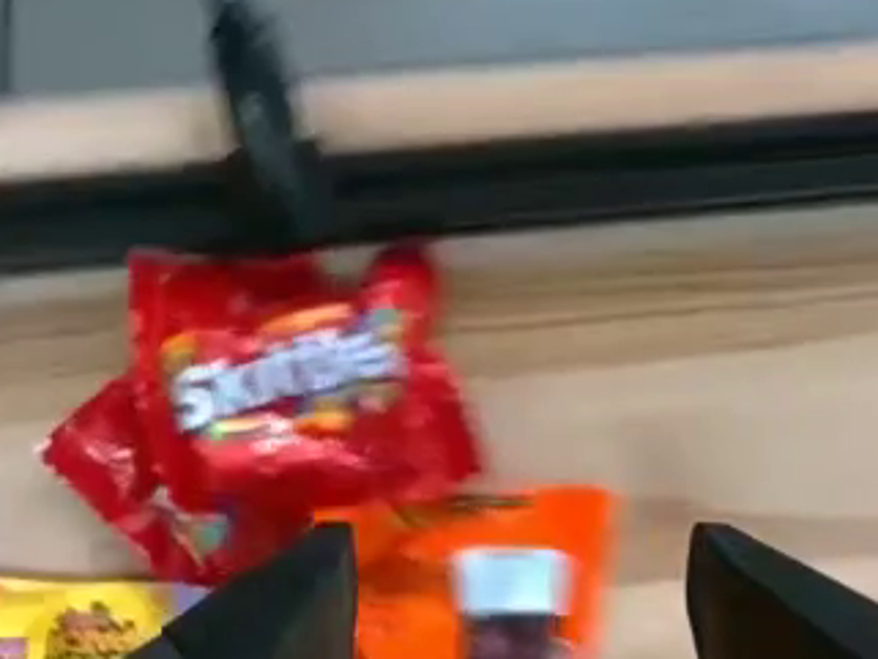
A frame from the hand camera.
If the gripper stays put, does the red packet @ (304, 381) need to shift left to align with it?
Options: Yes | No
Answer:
No
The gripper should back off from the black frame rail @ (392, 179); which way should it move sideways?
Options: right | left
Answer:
right
